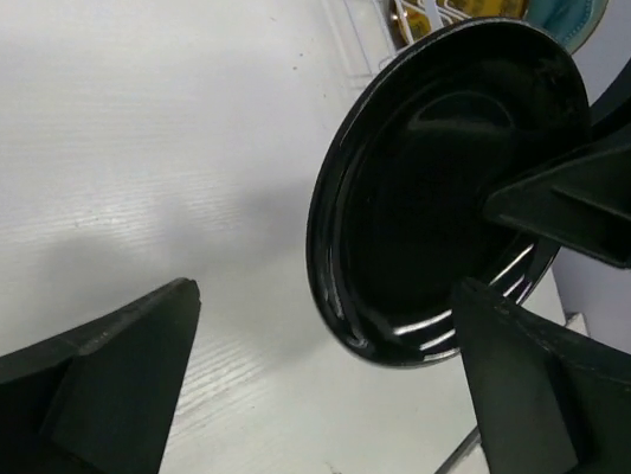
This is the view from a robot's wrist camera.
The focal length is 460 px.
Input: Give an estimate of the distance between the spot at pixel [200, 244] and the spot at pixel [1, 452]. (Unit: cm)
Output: My estimate is 25.6 cm.
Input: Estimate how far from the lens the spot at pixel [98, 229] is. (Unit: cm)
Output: The depth is 27.8 cm.
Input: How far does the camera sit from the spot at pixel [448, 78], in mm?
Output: Its depth is about 173 mm.
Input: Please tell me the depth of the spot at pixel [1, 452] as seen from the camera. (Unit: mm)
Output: Estimated at 67 mm.
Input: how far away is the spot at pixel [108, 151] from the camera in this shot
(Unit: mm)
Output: The depth is 289 mm.
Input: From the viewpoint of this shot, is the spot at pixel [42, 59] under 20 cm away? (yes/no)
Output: No
